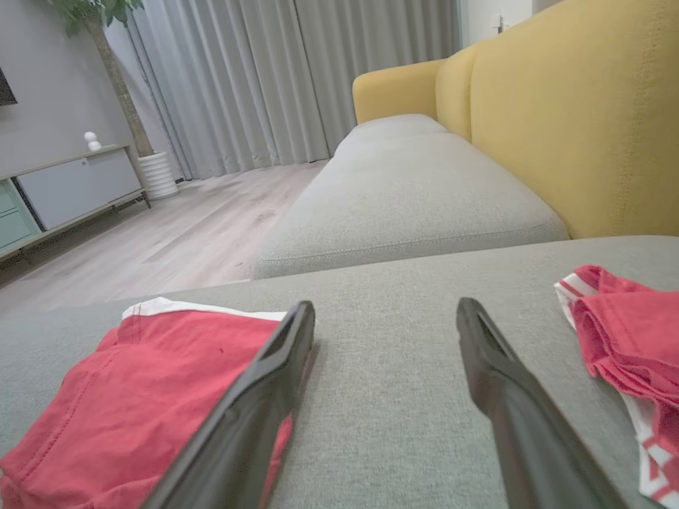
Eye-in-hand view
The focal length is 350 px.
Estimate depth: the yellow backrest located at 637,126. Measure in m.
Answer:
About 0.421m
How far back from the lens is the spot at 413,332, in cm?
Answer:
About 27.0cm
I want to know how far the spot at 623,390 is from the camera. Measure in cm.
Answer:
About 15.7cm
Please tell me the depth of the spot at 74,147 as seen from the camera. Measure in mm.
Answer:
About 2735mm
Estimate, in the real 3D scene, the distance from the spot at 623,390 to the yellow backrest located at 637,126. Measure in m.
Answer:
About 0.429m
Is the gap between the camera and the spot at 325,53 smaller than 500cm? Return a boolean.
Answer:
True
